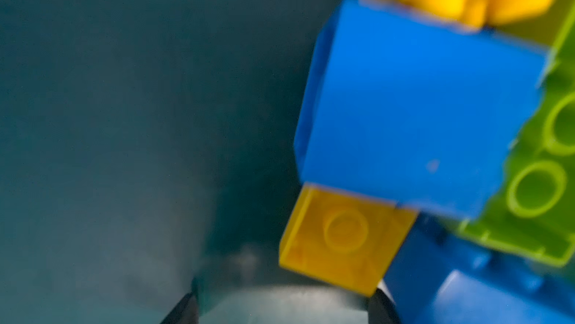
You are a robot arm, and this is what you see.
When listing objects in order starting from the image's left edge, does the green lego near (572, 155) come before or after the gripper?
After.
Which horizontal direction in the image must a gripper holding the yellow square brick near (344, 235) go to deliver it to the green lego near (572, 155), right or left?
Right.
Would pushing the yellow square brick near (344, 235) away from the blue brick near (475, 303) send it rightward in this image?
No.
With respect to the blue brick near (475, 303), does a leftward slide of the gripper in the camera image move it toward it or away from it?
Away from it.
